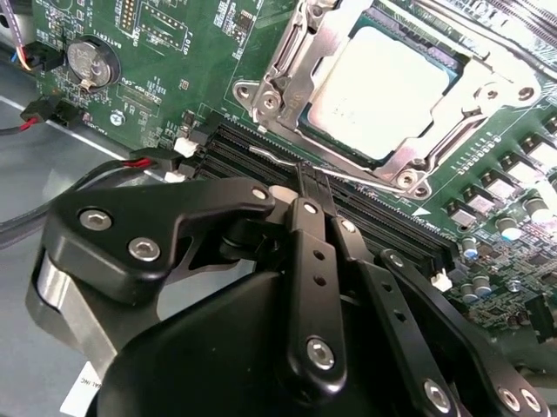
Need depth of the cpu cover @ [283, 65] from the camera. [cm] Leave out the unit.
13.3
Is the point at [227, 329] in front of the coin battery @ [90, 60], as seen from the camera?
yes
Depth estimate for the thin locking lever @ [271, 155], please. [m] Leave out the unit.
0.163
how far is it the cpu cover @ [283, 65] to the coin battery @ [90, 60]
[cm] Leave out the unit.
8.6
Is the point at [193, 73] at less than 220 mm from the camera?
yes
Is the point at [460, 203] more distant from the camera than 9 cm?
yes
